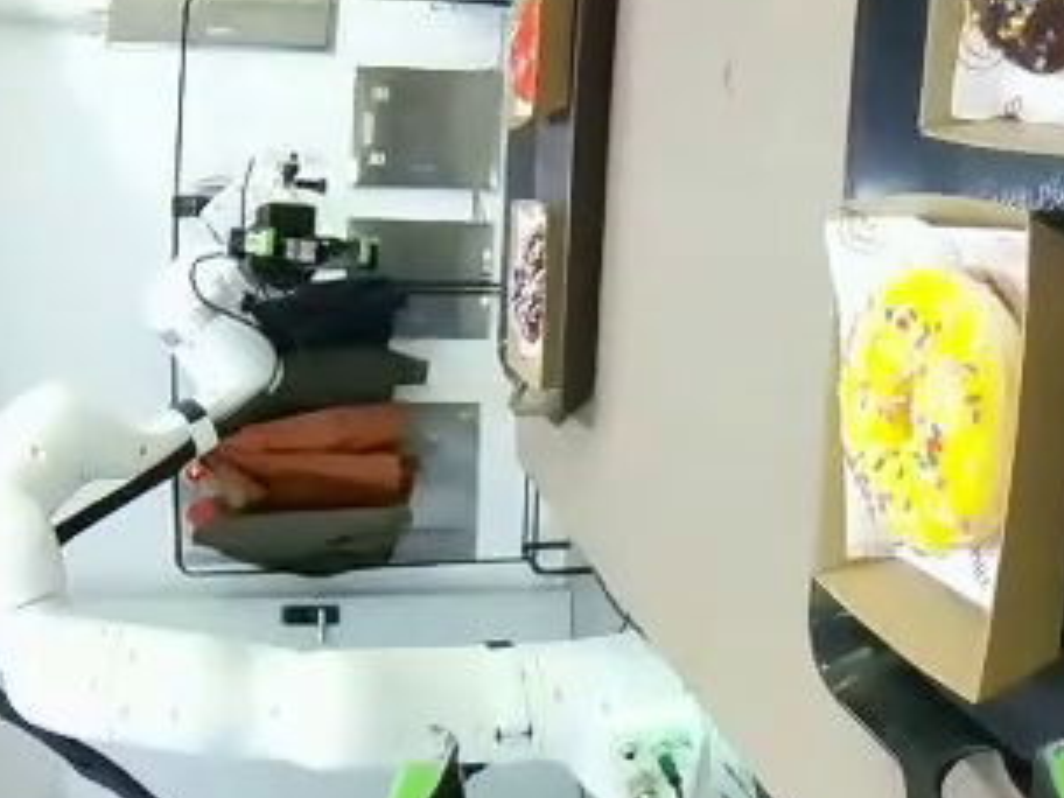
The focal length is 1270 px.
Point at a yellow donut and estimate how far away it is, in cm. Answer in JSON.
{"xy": [932, 362], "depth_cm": 39.0}
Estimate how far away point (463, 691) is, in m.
1.103
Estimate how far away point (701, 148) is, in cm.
71.7
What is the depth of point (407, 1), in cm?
416.0
